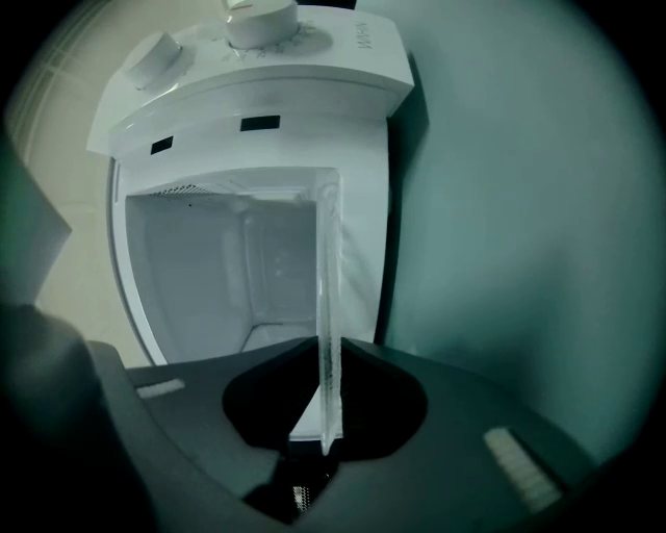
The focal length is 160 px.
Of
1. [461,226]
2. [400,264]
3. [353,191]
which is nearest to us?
[461,226]

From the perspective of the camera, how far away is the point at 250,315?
0.374 metres

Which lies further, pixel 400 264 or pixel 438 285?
pixel 400 264

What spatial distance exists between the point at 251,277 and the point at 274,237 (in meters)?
0.118

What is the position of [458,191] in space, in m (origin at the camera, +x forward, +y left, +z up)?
(0.061, -0.062, 0.036)

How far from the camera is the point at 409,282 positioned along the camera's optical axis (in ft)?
0.343

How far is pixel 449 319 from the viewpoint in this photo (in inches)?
2.75

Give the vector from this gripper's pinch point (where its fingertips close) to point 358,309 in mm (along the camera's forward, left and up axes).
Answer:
(5, -27, 20)

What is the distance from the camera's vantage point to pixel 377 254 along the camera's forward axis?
102mm

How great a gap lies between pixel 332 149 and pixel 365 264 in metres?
0.077

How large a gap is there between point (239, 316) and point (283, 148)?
1.214ft

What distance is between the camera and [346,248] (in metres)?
0.100

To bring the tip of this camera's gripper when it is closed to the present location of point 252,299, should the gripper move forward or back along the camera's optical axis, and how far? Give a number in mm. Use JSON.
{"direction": "forward", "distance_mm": 276}

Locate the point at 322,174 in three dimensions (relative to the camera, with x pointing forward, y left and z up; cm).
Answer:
(10.2, 0.7, 6.3)

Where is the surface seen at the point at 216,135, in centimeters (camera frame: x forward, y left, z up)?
(7.3, 7.6, 8.5)

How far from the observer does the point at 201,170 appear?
0.078 metres

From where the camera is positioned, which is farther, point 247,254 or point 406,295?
point 247,254

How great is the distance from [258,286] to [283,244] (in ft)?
0.429

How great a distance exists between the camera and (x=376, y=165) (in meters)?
0.088

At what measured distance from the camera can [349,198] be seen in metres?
0.093

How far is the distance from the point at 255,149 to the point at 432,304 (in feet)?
0.474

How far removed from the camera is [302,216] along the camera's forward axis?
0.348m

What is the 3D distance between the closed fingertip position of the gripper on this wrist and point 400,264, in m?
0.079

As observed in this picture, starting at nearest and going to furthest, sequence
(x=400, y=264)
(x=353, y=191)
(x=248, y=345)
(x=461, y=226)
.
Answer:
(x=461, y=226)
(x=353, y=191)
(x=400, y=264)
(x=248, y=345)

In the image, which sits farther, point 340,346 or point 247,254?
point 247,254

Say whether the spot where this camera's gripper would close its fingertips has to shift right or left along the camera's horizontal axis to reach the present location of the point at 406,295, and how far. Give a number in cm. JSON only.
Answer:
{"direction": "right", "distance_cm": 6.1}
